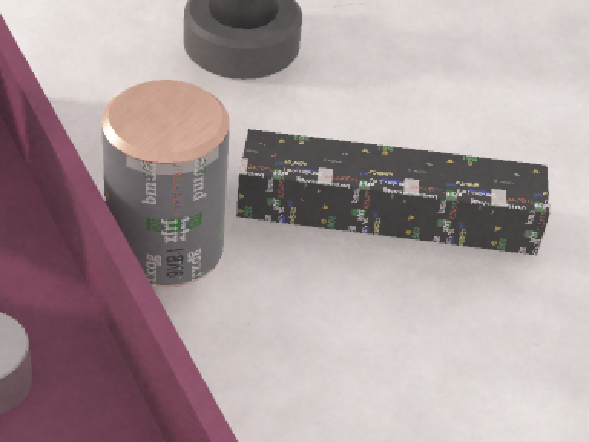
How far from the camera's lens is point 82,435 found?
664mm

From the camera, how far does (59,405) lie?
2.221 ft

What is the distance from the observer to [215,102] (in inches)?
28.03

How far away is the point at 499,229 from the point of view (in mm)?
785

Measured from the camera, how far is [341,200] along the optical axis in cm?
78.2

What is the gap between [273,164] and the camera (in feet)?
2.57

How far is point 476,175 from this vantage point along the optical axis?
2.591 feet

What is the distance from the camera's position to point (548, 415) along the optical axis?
705mm

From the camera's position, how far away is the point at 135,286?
2.131 ft
